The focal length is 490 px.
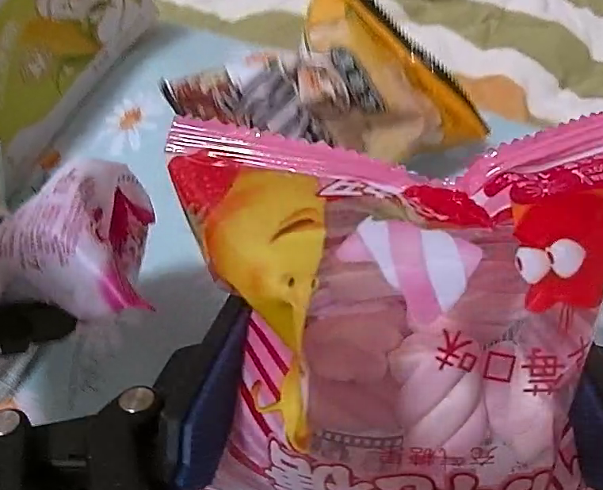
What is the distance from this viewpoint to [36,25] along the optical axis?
0.267m

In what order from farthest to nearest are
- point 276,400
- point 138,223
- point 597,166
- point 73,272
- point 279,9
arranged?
1. point 279,9
2. point 138,223
3. point 73,272
4. point 276,400
5. point 597,166

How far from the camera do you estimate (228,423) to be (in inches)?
3.63

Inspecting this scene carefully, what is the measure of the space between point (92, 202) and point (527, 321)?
0.140 m

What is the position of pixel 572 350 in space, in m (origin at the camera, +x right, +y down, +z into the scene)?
(0.049, 0.021, 0.078)

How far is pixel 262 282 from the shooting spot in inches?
3.56

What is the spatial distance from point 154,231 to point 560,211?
0.234 metres

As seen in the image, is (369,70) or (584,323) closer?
(584,323)

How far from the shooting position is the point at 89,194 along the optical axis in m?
0.159

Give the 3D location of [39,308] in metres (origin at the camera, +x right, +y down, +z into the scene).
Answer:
(-0.097, 0.026, 0.159)

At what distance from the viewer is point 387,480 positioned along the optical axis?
8.7 cm

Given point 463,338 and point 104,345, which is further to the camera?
point 104,345

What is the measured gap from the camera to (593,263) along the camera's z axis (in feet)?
0.249

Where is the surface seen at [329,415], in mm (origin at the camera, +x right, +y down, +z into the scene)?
(4, 31, 86)

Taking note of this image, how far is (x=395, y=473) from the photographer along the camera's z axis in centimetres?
8.6

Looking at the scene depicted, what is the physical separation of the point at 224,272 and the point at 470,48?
50.5 cm

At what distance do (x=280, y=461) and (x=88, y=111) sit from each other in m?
0.320

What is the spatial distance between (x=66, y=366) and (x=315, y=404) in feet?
0.724

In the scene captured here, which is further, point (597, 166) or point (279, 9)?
point (279, 9)

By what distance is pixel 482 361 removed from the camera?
80 millimetres

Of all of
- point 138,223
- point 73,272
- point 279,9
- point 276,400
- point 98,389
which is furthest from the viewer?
point 279,9

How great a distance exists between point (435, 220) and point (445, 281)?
0.037ft

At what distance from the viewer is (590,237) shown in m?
0.075
